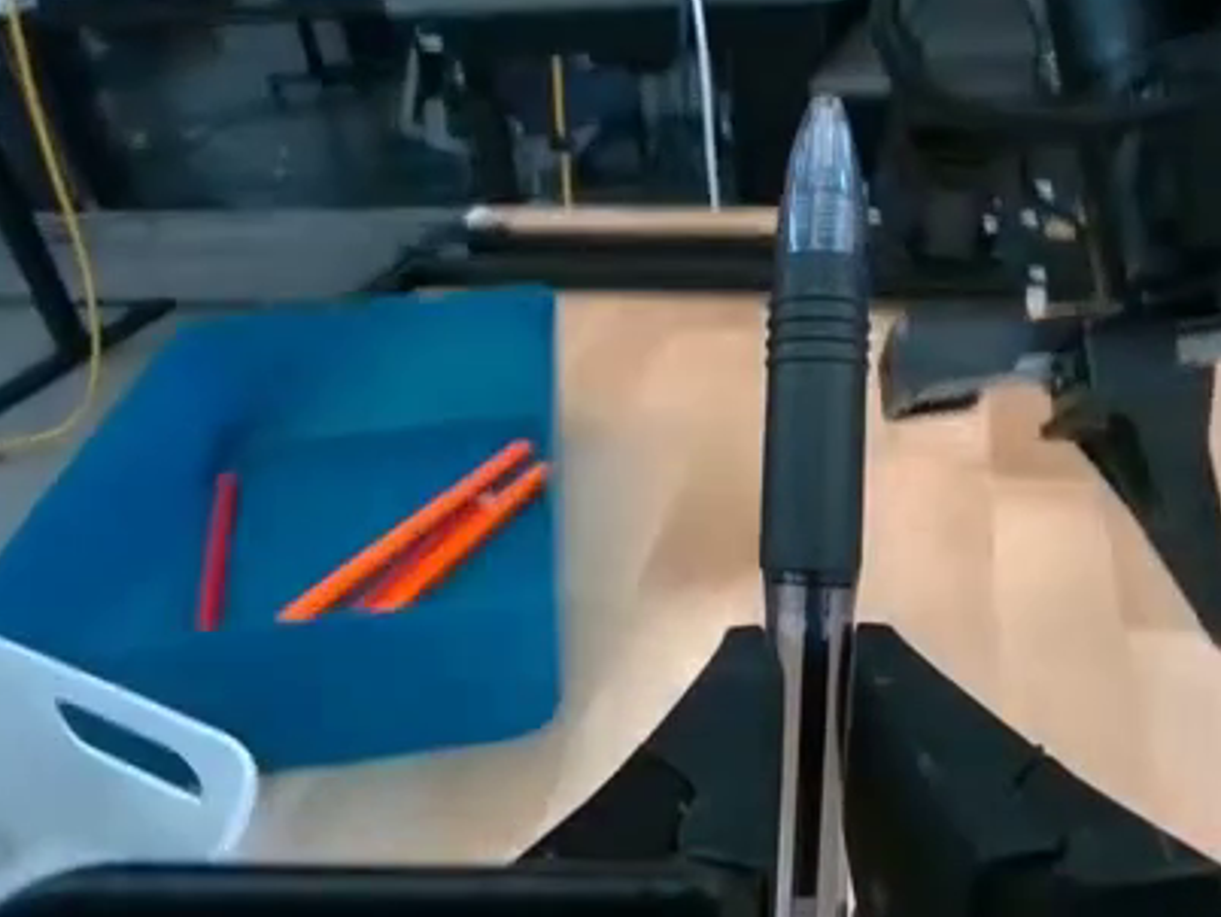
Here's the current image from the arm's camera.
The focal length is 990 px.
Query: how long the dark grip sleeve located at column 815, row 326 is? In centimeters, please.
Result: Roughly 3.5 centimeters.
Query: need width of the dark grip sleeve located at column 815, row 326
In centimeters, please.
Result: Roughly 1.0 centimeters.
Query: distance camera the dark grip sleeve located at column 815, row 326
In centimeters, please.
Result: Roughly 10.6 centimeters.
